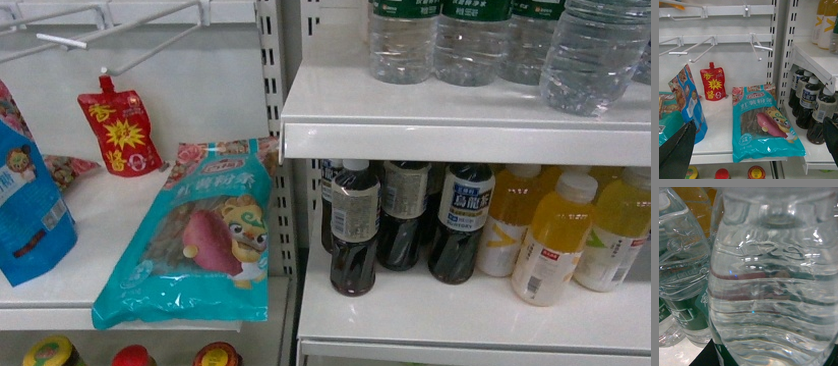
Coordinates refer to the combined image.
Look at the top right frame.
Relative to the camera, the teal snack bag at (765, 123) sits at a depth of 498 mm.
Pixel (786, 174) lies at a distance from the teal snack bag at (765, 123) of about 390 mm.
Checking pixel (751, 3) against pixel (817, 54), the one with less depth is pixel (817, 54).
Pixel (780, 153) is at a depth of 428 mm.
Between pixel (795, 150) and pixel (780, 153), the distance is 42 mm.
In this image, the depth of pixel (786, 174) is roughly 724 mm.
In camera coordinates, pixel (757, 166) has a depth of 643 mm.
